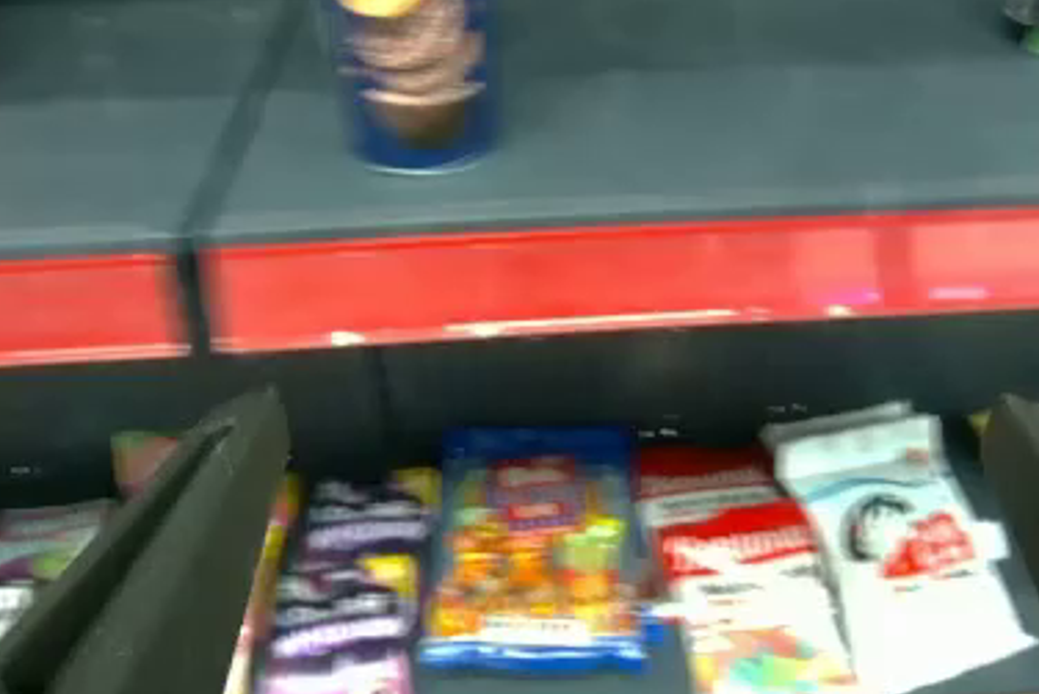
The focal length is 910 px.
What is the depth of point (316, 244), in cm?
34.2
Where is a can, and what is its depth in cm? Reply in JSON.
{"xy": [413, 9], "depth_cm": 33.2}
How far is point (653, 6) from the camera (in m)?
0.521
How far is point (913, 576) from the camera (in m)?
0.693
